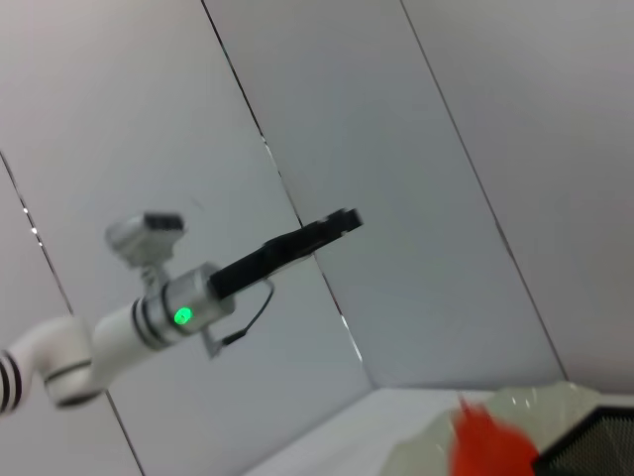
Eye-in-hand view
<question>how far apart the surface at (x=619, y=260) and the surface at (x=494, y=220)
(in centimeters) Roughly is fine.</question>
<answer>16 cm.</answer>
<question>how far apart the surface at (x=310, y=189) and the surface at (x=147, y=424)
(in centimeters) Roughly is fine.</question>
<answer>45 cm.</answer>
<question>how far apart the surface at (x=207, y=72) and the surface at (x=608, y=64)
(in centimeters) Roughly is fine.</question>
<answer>69 cm.</answer>
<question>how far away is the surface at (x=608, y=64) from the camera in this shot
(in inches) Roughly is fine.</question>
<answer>23 in.</answer>
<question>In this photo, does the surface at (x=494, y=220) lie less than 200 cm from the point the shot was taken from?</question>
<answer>Yes.</answer>
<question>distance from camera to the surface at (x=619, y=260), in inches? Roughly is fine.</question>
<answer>25 in.</answer>
